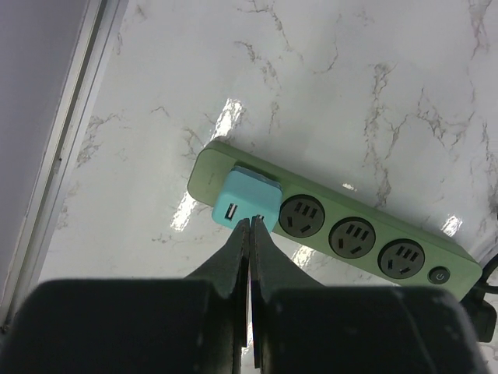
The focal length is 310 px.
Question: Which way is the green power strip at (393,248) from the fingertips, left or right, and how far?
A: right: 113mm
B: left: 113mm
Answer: A

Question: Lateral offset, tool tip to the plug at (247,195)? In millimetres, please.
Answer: Left: 2mm

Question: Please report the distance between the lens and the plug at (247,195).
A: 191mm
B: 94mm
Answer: A

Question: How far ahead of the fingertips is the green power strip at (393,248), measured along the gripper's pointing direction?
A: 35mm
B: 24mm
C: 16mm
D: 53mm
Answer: A

